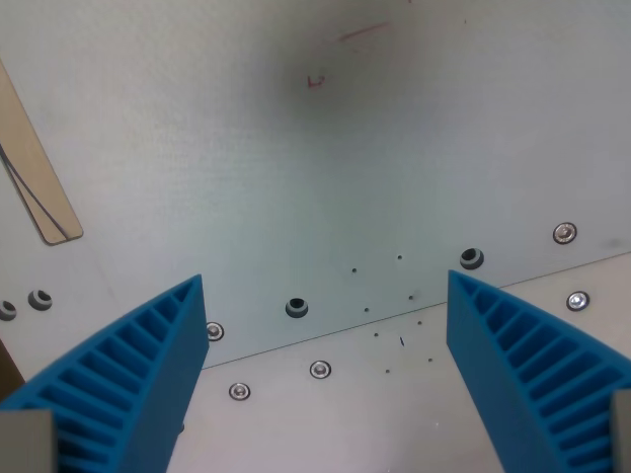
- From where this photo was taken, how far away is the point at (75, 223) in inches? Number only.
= 13.6
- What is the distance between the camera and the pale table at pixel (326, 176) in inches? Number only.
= 13.3
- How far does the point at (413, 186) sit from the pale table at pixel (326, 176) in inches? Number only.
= 1.9
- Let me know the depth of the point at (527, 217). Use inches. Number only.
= 13.7
